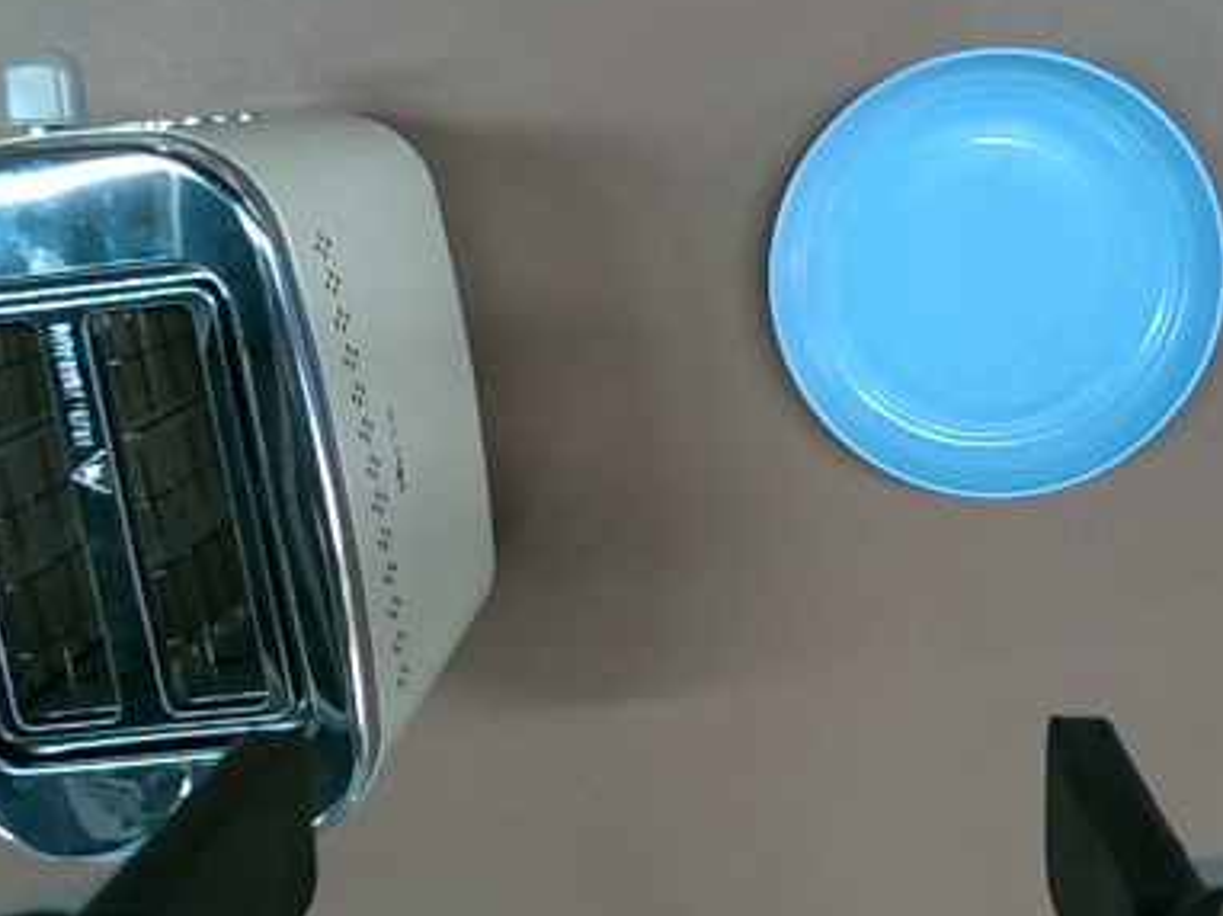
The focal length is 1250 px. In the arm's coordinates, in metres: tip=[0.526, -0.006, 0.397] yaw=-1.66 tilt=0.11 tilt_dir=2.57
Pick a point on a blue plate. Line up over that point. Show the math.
Blue plate: pixel (1000, 270)
Going straight down, the gripper lands at: (785, 258)
Gap right in the image ≈ 0.095 m
Gap up in the image ≈ -0.009 m
Image right, in the arm's axes = (cos(yaw), sin(yaw)) = (cos(-1.66), sin(-1.66)) = (-0.089, -0.996)
Image up, in the arm's axes = (-sin(yaw), cos(yaw)) = (0.996, -0.089)
Move = gap right × image right + gap up × image up = 0.095 × (-0.089, -0.996) + (-0.009) × (0.996, -0.089) = (-0.017, -0.094) m
Goal = tip + move = (0.526, -0.006) + (-0.017, -0.094) = (0.509, -0.100) m
Distance to move = √((-0.017)² + (-0.094)²) = 0.096 m
Lined up to begin with (within 0.02 m)? 0.096 ≥ 0.02, so no
